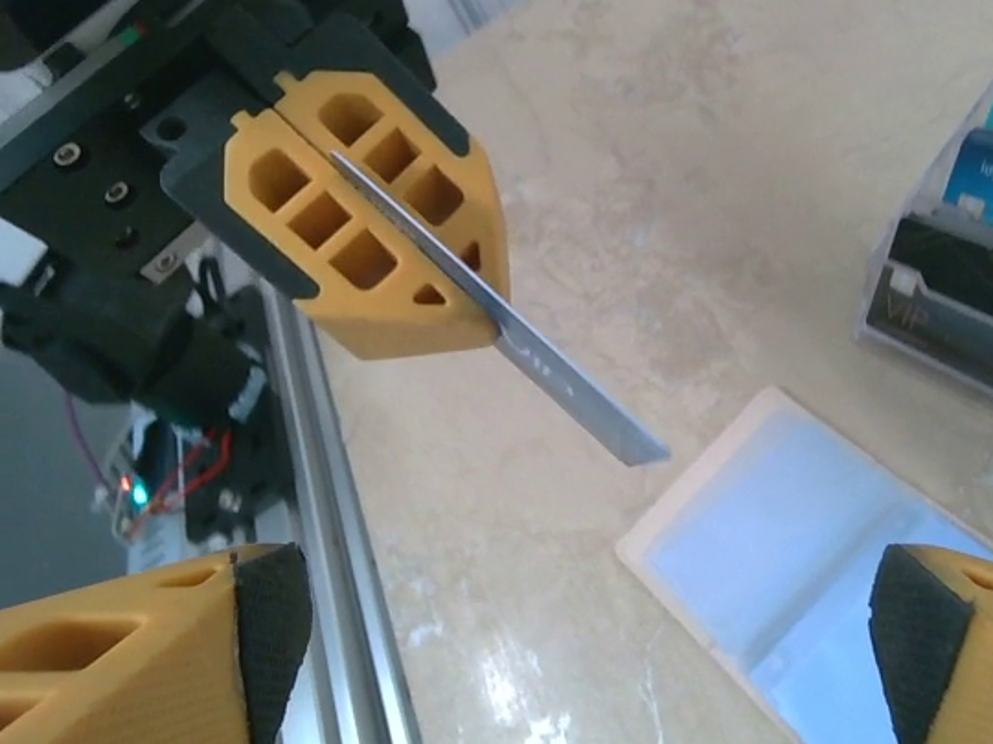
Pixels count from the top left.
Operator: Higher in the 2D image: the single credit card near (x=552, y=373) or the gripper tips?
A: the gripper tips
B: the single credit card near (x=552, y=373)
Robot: B
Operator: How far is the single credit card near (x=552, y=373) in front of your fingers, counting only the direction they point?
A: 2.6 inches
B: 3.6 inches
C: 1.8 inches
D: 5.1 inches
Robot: A
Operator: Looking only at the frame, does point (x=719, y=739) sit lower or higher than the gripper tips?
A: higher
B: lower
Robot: B
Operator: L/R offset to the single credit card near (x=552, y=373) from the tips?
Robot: 0.3 inches to the left.
